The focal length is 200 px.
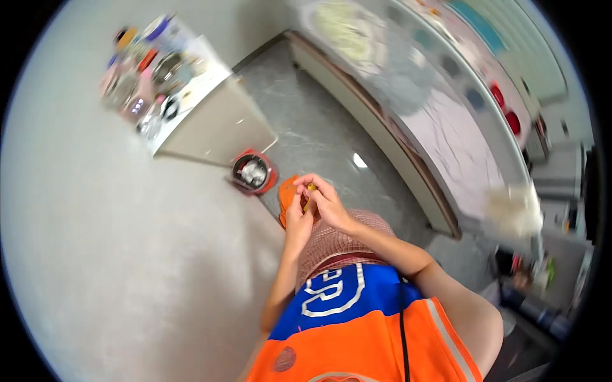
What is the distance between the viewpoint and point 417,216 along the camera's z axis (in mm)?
1368

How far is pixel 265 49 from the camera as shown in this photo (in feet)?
4.279

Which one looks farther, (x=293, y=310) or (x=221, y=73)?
(x=221, y=73)

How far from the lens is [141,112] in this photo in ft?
1.727

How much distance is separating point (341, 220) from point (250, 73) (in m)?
1.601

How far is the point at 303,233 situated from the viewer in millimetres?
380

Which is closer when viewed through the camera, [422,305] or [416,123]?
[422,305]

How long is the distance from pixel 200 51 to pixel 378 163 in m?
1.293

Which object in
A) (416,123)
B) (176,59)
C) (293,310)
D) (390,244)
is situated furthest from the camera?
(416,123)

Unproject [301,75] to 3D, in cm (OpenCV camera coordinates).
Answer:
(1.8, -100.7, 143.8)

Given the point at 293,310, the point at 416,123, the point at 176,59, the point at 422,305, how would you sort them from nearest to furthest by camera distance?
the point at 422,305 → the point at 293,310 → the point at 176,59 → the point at 416,123

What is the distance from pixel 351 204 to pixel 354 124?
58.3 centimetres

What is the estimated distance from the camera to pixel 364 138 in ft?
4.383

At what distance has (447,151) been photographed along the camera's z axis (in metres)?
0.813

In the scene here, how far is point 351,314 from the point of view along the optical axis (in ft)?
0.749

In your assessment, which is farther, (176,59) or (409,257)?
(176,59)

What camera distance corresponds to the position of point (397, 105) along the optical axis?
0.813 metres

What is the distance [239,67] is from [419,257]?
1.798 metres

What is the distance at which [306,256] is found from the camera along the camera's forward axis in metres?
0.658

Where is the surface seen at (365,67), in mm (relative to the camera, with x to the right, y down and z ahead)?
(338, -651, 810)

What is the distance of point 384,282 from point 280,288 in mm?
212

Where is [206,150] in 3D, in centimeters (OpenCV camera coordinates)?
(-46.1, -21.8, 87.7)

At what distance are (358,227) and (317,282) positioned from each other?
0.138 metres
